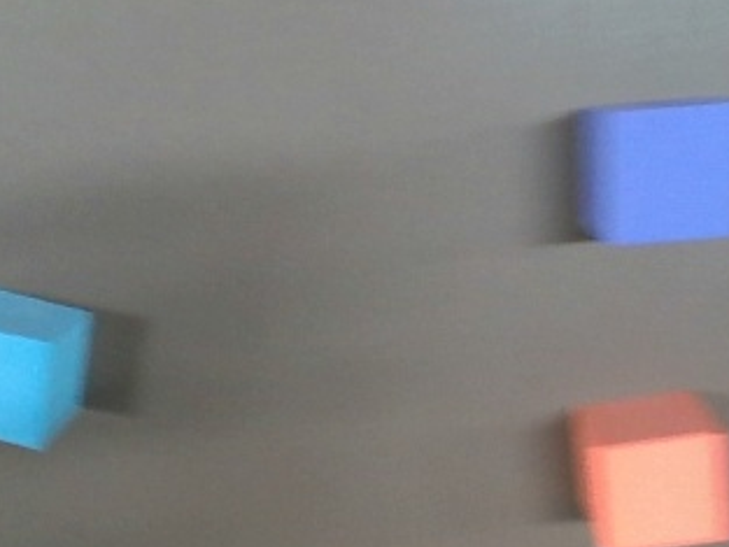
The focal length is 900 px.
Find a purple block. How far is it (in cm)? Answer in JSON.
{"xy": [669, 171], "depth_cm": 40.2}
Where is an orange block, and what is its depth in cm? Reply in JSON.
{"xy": [657, 476], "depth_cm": 44.9}
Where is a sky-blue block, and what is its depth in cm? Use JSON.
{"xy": [8, 371], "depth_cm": 45.1}
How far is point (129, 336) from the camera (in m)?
0.507
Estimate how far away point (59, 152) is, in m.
0.477
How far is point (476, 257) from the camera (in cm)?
48.1
